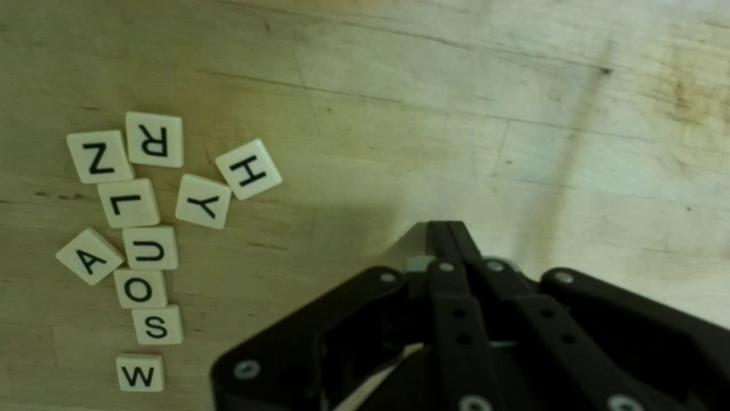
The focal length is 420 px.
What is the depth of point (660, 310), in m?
0.105
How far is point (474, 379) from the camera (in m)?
0.074
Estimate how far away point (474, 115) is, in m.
0.159
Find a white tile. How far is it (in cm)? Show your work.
Pixel: (89, 256)
Opposite edges: (72, 240), (108, 273)
Apparent span = sqrt((108 - 72)^2 + (273 - 240)^2) = 49 px
Physical span: about 1.8 cm
Distance from the camera = focal length * physical span / apparent span = 420 * 1.8 / 49 = 15.4 cm
